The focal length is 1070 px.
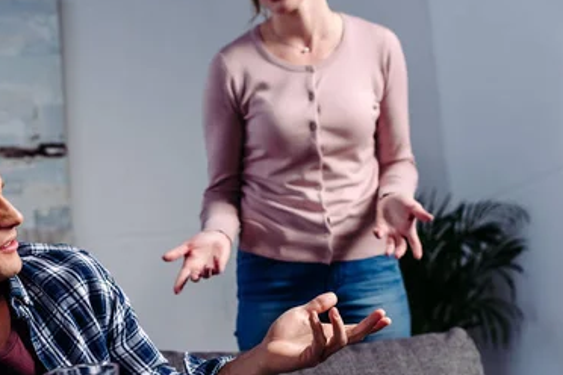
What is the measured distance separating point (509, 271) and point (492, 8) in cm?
93

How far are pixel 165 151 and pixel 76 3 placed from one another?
2.23 ft

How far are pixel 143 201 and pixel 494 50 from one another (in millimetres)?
1431

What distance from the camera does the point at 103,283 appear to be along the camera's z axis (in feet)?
5.66

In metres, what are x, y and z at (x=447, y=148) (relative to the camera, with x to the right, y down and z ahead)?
(0.66, -0.15, 4.33)

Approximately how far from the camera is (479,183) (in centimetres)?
400

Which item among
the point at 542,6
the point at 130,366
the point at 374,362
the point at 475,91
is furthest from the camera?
the point at 475,91

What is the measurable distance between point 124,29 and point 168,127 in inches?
16.8

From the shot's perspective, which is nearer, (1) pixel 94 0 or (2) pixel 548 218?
(2) pixel 548 218

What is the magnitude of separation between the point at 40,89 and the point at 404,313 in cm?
213

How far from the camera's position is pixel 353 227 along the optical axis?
238 centimetres

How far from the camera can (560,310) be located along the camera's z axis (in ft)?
11.3

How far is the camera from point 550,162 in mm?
3397

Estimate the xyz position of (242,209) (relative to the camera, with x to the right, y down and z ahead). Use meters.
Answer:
(-0.09, 0.05, 2.43)

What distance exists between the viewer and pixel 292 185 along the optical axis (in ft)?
7.82

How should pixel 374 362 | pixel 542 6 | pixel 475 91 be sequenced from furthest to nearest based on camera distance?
pixel 475 91
pixel 542 6
pixel 374 362

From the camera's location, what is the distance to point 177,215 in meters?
4.17

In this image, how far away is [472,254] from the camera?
384cm

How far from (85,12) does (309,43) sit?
6.34 feet

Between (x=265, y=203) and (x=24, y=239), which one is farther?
(x=24, y=239)

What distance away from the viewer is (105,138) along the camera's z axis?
13.5 ft

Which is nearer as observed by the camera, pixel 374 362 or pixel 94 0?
pixel 374 362

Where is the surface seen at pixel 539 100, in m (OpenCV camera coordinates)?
(0.81, -0.27, 3.41)
